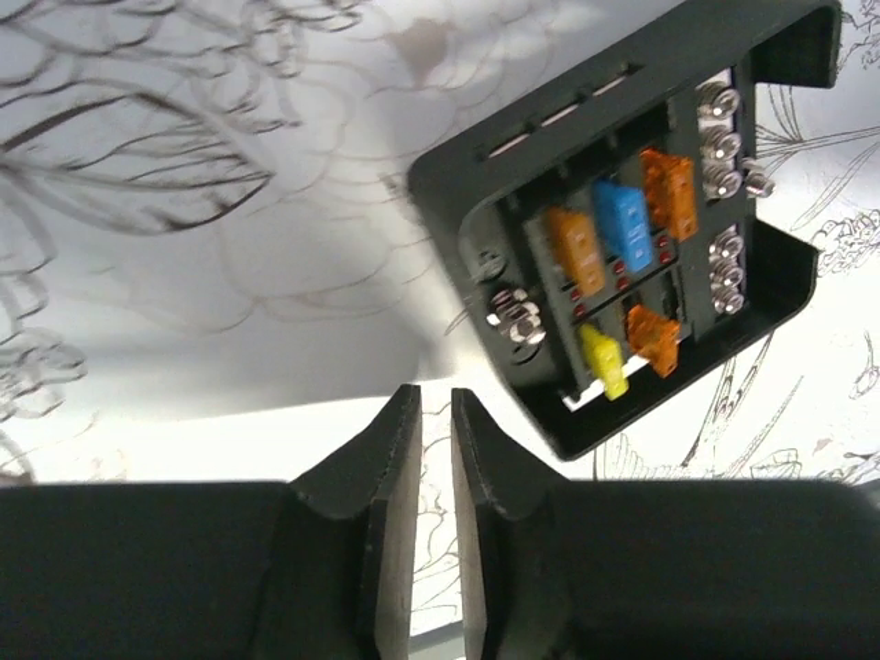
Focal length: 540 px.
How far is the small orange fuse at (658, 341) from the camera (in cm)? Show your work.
True size: about 1.2 cm
Endpoints: (628, 340), (676, 343)
Apparent size = sqrt((676 - 628)^2 + (343 - 340)^2) = 48 px
Distance = focal length * true size / apparent size = 540 * 1.2 / 48 = 13.5 cm
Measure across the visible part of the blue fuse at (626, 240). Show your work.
True size: about 2.0 cm
Endpoints: (617, 184), (632, 272)
Apparent size = sqrt((632 - 617)^2 + (272 - 184)^2) = 89 px
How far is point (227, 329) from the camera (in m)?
0.125
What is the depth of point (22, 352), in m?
0.110
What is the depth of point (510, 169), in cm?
10.2
